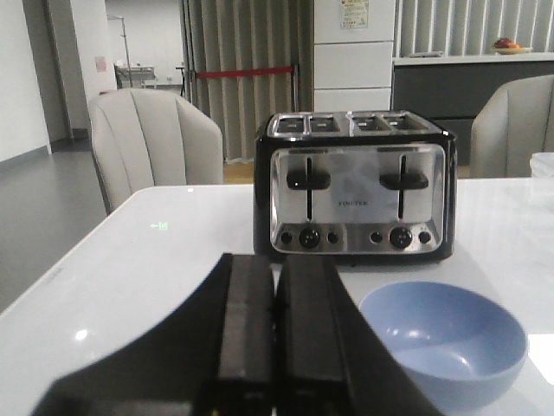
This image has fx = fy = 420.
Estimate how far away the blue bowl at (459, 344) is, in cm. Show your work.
Actual size ≈ 13.0 cm
Edge pixels: (405, 282), (501, 393)
Size in the image = √((501 - 405)² + (393 - 282)²) = 147 px
Depth = focal length · actual size / size in the image = 420 · 13.0 / 147 = 37.1 cm
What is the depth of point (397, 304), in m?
0.419
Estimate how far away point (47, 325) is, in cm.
47.0
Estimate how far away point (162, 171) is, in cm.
161.0
